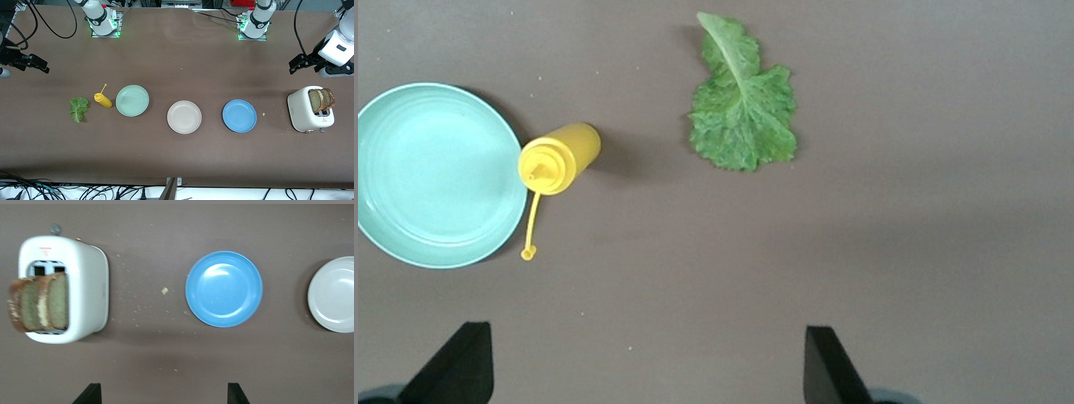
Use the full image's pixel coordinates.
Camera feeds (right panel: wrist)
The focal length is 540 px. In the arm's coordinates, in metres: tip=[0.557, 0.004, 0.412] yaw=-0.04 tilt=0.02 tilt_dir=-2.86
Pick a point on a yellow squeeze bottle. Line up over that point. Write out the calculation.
Yellow squeeze bottle: at (558, 160)
Spot straight below the gripper: (682, 152)
Error right in the picture ≈ -0.095 m
Error up in the picture ≈ 0.016 m
Picture right, in the arm's axes = (cos(yaw), sin(yaw)) = (cos(-0.04), sin(-0.04)) = (0.999, -0.040)
Picture up, in the arm's axes = (-sin(yaw), cos(yaw)) = (0.040, 0.999)
Move = error right · picture right + error up · picture up = -0.095 · (0.999, -0.040) + 0.016 · (0.040, 0.999) = (-0.094, 0.020) m
Goal = tip + move = (0.557, 0.004) + (-0.094, 0.020) = (0.463, 0.024) m
Length of the move = √((-0.094)² + 0.020²) = 0.096 m
Lined up before moving (within 0.02 m)? 0.096 ≥ 0.02, so no
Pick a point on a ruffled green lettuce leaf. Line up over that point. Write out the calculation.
Ruffled green lettuce leaf: at (743, 100)
Spot straight below the gripper: (682, 152)
Error right in the picture ≈ 0.063 m
Error up in the picture ≈ 0.056 m
Picture right, in the arm's axes = (cos(yaw), sin(yaw)) = (cos(-0.04), sin(-0.04)) = (0.999, -0.040)
Picture up, in the arm's axes = (-sin(yaw), cos(yaw)) = (0.040, 0.999)
Move = error right · picture right + error up · picture up = 0.063 · (0.999, -0.040) + 0.056 · (0.040, 0.999) = (0.065, 0.053) m
Goal = tip + move = (0.557, 0.004) + (0.065, 0.053) = (0.622, 0.057) m
Length of the move = √(0.065² + 0.053²) = 0.084 m
Lined up before moving (within 0.02 m)? 0.084 ≥ 0.02, so no
